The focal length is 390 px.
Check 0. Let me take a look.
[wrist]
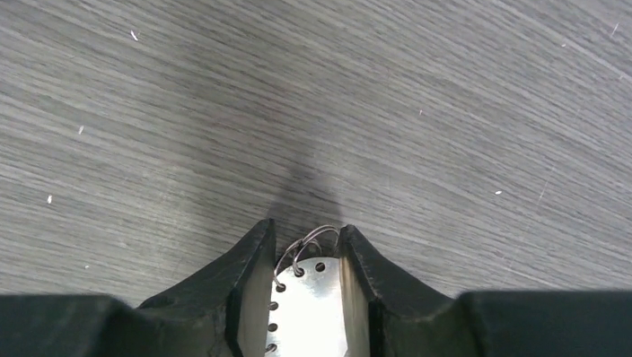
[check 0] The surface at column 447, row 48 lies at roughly 14.7 centimeters from the camera.
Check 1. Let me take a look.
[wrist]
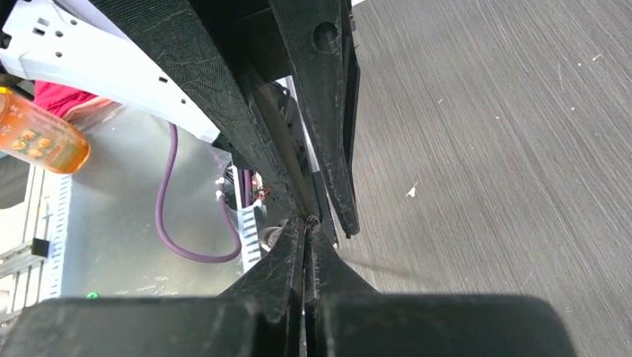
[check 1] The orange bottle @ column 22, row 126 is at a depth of 59.6 centimeters.
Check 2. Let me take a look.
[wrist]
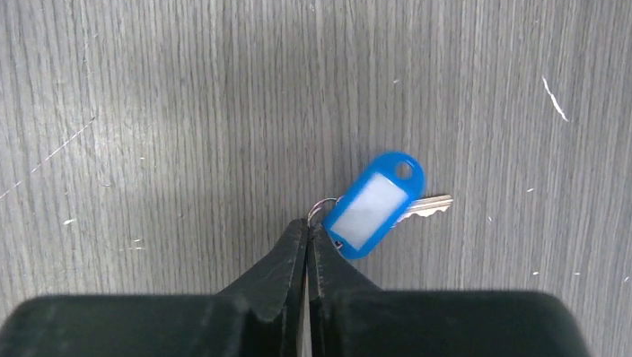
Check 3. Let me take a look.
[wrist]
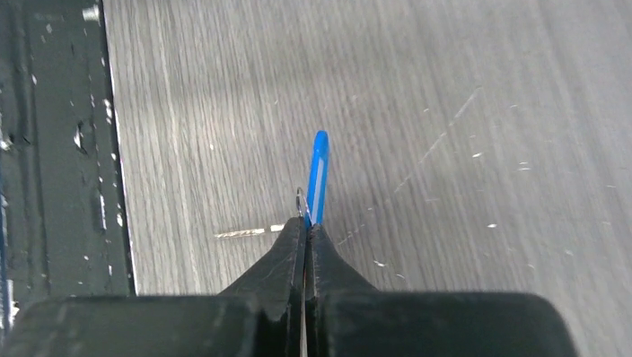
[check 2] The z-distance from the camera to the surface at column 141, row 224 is 13.4 centimeters.
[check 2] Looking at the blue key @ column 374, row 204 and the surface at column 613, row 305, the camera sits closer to the blue key @ column 374, row 204.
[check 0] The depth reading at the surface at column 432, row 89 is 15.0 centimeters.
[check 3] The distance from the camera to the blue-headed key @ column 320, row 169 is 15.5 centimeters.
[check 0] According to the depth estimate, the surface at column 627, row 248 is 19.7 centimeters from the camera.
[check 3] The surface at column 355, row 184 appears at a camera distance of 18.8 centimeters.
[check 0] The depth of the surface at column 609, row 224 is 19.0 centimeters.
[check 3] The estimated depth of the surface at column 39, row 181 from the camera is 19.1 centimeters.
